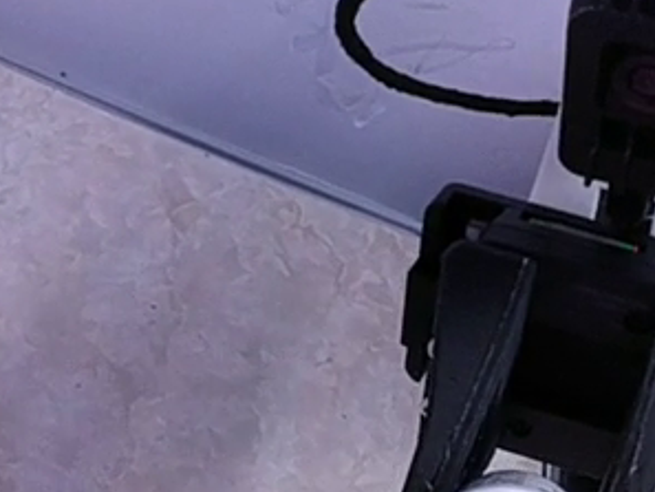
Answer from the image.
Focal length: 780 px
Question: What's the range from the camera to the surface at 140,210? Answer in a sentence.
Answer: I'd say 55 centimeters.

Question: In terms of distance from the camera, by what margin does the surface at 411,241 exceed the surface at 142,468? Answer in a sentence.
Answer: It's 20 centimeters farther away.

Question: in the picture how much farther away the surface at 417,20 is than the surface at 292,321
Tell me briefly.
Answer: 8 centimeters, approximately.

Question: Does the surface at 404,146 lie beyond 150 centimeters of the camera? Reply YES or NO.
Answer: NO.

Question: Less than 10 centimeters between the lens and the surface at 559,268? Reply YES or NO.
Answer: NO.

Question: Say how far the surface at 404,146 is from the surface at 417,20. Tell me briefly.
Answer: About 12 centimeters apart.

